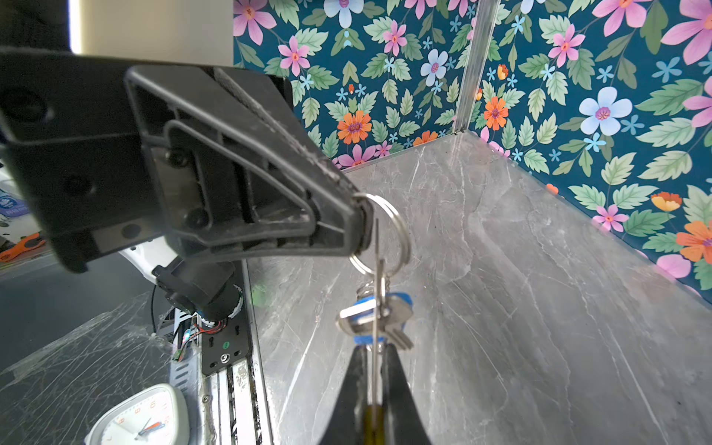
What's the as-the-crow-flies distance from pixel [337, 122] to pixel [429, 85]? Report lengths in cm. 29.3 centimeters
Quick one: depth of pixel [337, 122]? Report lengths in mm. 680 millimeters
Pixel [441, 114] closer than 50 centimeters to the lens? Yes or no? No
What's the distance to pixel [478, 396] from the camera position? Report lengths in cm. 35.4 centimeters
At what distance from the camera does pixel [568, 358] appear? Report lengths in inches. 15.0 inches
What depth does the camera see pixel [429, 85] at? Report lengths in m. 0.737 meters
